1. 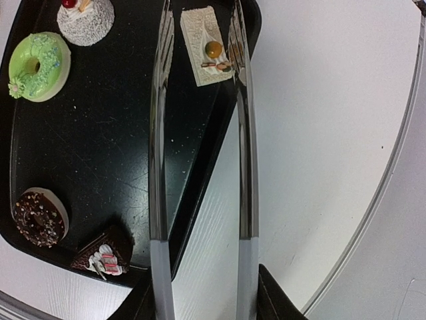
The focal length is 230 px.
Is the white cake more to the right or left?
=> Left
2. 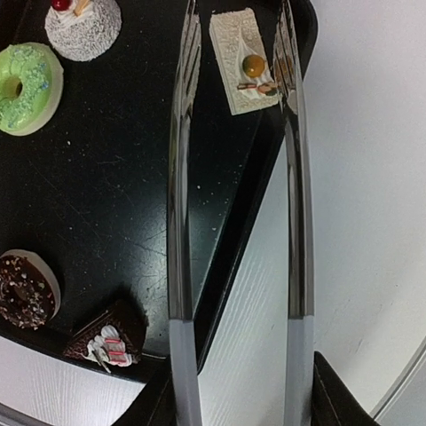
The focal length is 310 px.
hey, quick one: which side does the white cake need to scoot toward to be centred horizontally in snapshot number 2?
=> Right
